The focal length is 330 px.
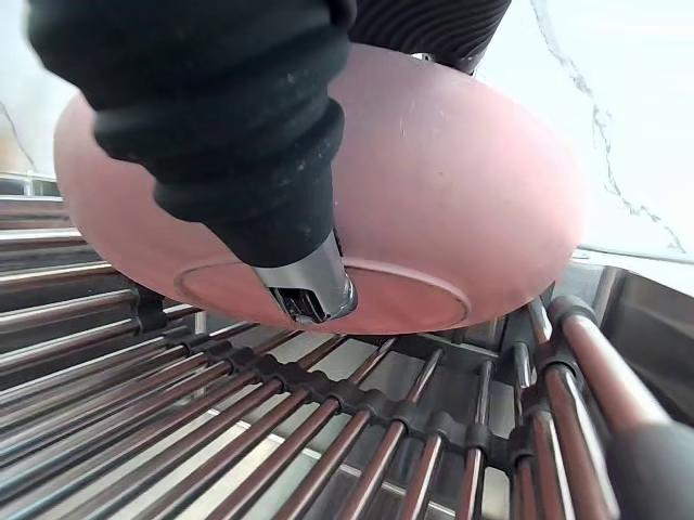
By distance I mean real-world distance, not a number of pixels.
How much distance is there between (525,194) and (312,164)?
0.228 ft

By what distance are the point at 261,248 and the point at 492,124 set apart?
67mm

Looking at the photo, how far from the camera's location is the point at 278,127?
0.158 ft

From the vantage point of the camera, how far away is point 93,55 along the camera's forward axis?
0.125 feet

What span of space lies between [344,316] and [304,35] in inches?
3.65

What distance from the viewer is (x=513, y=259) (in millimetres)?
106

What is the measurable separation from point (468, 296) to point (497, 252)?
0.02 meters

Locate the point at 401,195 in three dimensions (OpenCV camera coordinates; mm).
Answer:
(16, -20, 85)

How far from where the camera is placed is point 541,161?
0.305ft

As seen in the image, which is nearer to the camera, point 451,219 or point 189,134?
point 189,134

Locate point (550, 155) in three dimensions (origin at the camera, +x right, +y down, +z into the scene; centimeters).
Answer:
(6.0, -3.3, 9.4)

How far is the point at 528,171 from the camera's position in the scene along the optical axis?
0.09 m

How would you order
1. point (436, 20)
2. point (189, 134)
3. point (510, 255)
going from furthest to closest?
point (510, 255) → point (436, 20) → point (189, 134)

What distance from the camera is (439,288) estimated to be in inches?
4.19

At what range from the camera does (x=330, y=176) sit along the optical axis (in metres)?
0.06

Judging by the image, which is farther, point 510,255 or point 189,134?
point 510,255

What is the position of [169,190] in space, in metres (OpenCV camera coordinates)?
(-0.028, -0.013, 0.054)

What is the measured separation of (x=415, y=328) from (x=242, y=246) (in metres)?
0.10

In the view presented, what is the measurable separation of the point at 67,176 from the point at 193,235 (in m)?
0.04

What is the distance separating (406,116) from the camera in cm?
8.0

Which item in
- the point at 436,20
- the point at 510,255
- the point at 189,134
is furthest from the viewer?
the point at 510,255

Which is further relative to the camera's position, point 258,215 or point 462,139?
point 462,139

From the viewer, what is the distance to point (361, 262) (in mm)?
95
